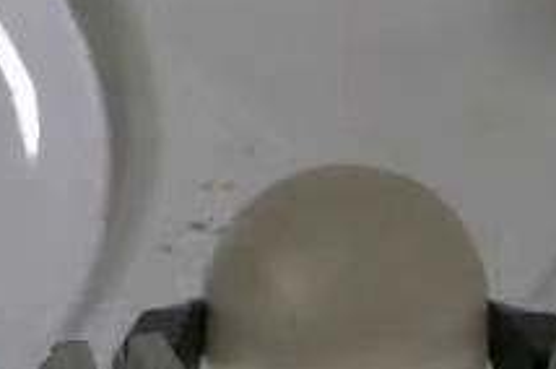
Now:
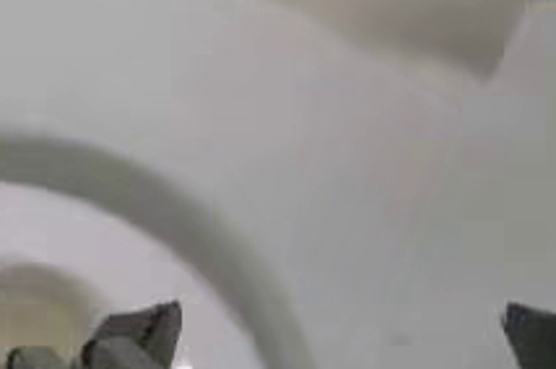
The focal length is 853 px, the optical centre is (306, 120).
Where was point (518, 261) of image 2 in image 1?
[383, 110]
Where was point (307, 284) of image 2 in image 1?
[174, 58]
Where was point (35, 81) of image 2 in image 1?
out of view
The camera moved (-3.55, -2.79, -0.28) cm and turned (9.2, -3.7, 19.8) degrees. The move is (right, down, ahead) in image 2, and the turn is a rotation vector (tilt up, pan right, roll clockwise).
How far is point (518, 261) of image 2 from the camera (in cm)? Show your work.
Match in image 1: (383, 110)
Lens distortion: small
Without the rotation = (383, 110) rotated by (-9.2, 3.7, -19.8) degrees = (454, 210)
Parallax in x = 454 - 518 = -64 px
Pixels from centre = 454 - 306 = 148 px
Depth = (focal length × move right - pixels from centre × move ahead) / parallax = (853 × (-3.55) - 148 × (-0.28)) / (-64) = (-3028.15 - (-41.44)) / (-64) = -2986.71 / (-64) = 46.7 cm
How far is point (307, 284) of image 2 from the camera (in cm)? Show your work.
Match in image 1: (174, 58)
Lens distortion: small
Without the rotation = (174, 58) rotated by (-9.2, 3.7, -19.8) degrees = (239, 231)
Parallax in x = 239 - 307 = -68 px
Pixels from centre = 239 - 306 = -67 px
Depth = (focal length × move right - pixels from centre × move ahead) / parallax = (853 × (-3.55) - (-67) × (-0.28)) / (-68) = (-3028.15 - 18.76) / (-68) = -3046.91 / (-68) = 44.8 cm
